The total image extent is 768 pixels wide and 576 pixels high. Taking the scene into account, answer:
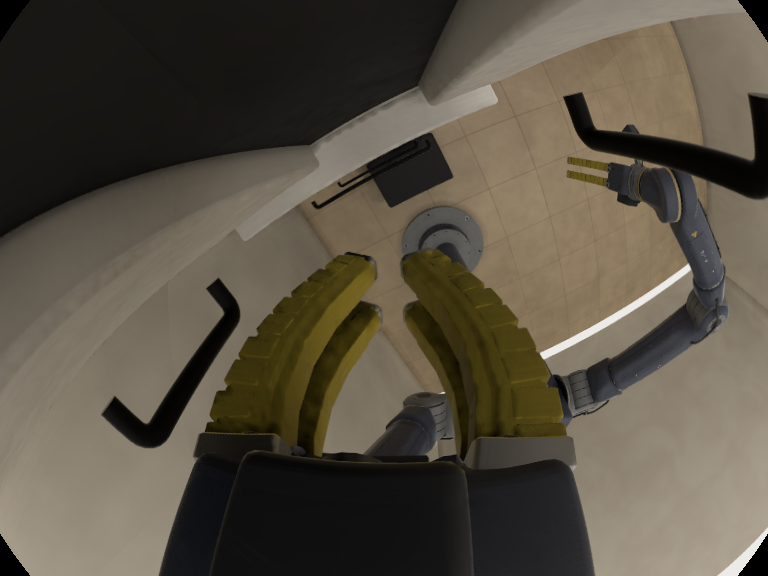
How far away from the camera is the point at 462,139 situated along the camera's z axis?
1.416 meters

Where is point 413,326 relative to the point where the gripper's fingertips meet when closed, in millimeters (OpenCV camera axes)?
(12, 18, -6)

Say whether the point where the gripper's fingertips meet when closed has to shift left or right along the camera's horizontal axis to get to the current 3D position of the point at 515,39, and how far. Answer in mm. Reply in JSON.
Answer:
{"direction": "right", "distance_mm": 90}

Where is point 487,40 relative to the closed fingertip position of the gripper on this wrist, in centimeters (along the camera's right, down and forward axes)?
(8.0, -20.1, 0.0)

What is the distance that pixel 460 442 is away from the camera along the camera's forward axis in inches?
3.27

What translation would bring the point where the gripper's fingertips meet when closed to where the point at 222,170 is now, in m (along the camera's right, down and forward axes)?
(-0.177, -0.128, 0.095)

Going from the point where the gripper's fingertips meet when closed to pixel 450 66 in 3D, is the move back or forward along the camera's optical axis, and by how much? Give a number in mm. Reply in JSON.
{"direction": "forward", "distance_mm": 109}

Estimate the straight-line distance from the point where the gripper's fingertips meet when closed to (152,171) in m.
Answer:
0.212

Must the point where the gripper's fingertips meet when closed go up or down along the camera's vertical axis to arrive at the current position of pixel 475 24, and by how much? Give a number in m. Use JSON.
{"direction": "up", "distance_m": 0.217}

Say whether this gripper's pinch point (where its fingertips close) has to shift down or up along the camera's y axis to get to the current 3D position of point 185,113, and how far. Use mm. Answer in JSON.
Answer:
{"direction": "up", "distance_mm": 114}

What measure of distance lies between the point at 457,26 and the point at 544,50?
111mm

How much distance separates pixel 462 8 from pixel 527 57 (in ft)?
0.442

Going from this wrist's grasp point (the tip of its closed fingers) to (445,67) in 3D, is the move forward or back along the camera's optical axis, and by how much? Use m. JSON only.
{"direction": "forward", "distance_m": 0.126}

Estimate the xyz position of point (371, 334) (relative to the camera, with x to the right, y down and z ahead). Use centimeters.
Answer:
(-0.7, 2.5, 14.5)

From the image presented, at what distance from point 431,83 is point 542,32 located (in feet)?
1.070

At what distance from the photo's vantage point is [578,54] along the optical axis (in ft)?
3.300

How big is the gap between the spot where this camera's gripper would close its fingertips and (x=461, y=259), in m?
1.337

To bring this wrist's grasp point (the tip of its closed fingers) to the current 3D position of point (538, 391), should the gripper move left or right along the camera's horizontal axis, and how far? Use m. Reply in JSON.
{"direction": "right", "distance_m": 0.037}

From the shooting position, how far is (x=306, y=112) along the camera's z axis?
11.76 inches

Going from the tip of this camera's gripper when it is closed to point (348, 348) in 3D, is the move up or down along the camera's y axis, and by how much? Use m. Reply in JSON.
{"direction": "down", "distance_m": 0.027}
